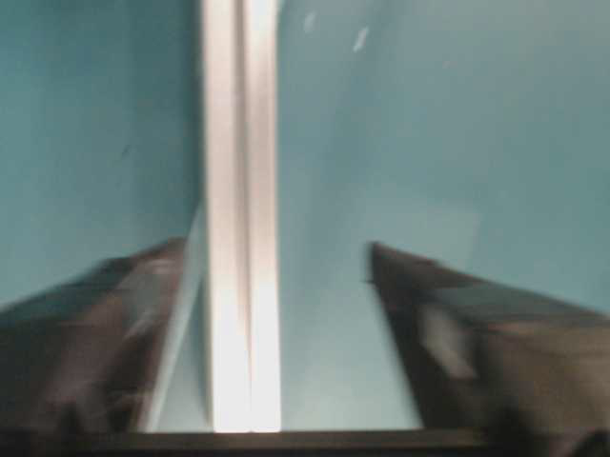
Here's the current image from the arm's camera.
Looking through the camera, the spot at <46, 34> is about 29.0 centimetres away.
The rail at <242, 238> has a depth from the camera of 31.1 centimetres.
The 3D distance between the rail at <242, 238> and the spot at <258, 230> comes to 0.9 centimetres.
